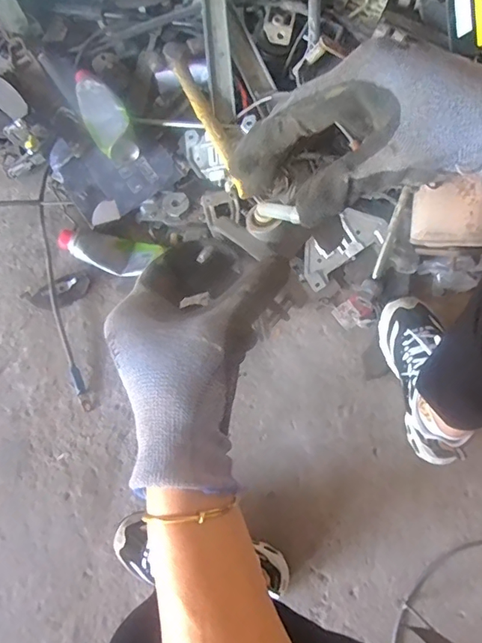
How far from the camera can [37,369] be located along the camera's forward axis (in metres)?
0.825

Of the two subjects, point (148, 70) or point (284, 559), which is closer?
point (284, 559)

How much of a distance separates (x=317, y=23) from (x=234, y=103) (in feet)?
0.629

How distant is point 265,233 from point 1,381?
27.60 inches

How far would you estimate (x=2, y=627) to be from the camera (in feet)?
2.411

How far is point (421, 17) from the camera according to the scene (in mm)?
848

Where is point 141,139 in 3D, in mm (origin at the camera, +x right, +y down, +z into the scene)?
(-177, -323, 854)

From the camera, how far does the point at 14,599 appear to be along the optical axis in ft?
2.450

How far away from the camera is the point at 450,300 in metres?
0.825

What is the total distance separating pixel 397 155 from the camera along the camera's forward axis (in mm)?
244

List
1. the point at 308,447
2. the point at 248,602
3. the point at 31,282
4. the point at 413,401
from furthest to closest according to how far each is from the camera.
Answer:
the point at 31,282
the point at 308,447
the point at 413,401
the point at 248,602

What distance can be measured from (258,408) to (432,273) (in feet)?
1.243

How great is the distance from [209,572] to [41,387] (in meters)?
0.664

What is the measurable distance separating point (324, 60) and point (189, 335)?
735mm

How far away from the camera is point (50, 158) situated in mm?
845

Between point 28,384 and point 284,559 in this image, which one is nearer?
point 284,559

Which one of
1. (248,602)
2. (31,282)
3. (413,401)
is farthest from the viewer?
(31,282)

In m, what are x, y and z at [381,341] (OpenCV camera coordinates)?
(0.235, 0.033, 0.807)

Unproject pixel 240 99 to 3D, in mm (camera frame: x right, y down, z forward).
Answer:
(-1, -389, 844)

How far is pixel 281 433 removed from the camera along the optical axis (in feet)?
2.613

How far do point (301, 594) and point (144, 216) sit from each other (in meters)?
0.679

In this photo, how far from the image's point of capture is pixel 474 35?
752mm

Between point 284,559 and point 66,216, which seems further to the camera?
point 66,216
